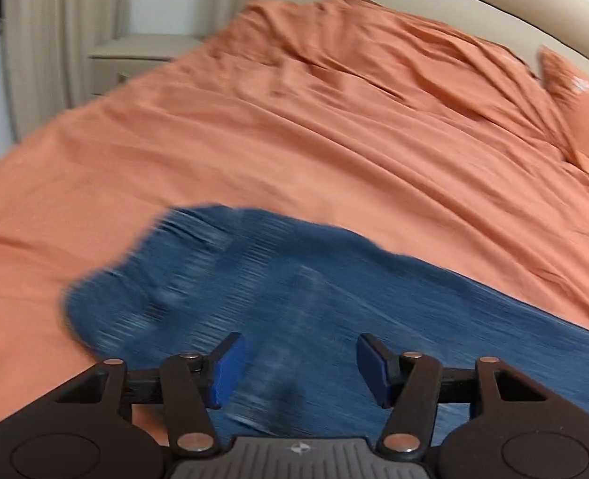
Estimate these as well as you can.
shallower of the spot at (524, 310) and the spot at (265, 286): the spot at (265, 286)
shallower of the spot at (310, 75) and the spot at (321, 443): the spot at (321, 443)
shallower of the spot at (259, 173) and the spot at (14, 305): the spot at (14, 305)
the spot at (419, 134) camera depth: 575 mm
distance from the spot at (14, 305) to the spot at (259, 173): 273 mm
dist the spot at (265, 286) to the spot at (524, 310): 264 mm
